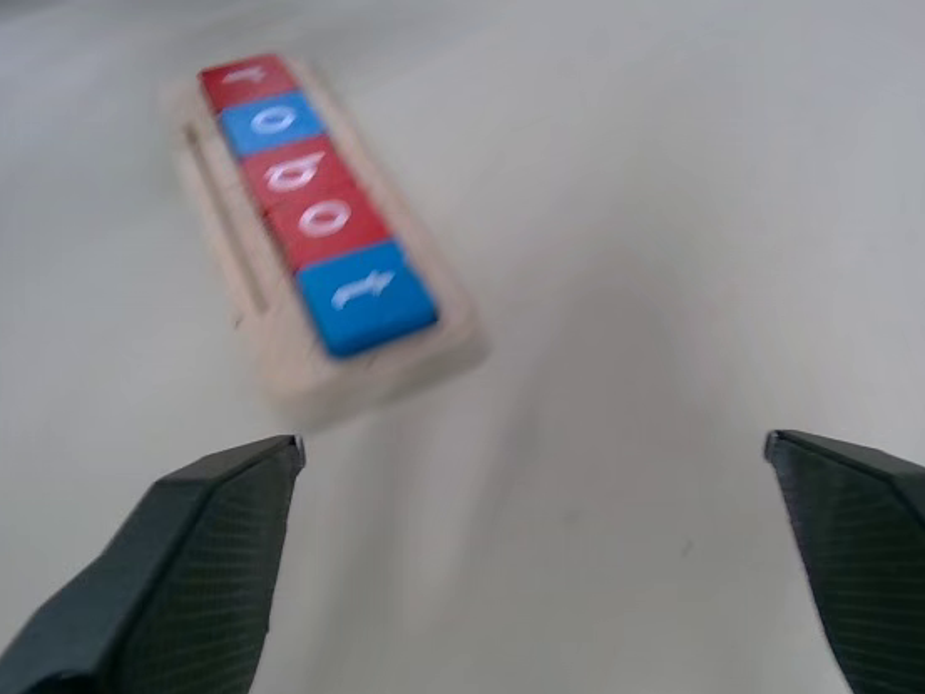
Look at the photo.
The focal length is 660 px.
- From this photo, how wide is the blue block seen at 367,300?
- 3.2 cm.
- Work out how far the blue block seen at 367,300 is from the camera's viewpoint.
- 18.9 cm.
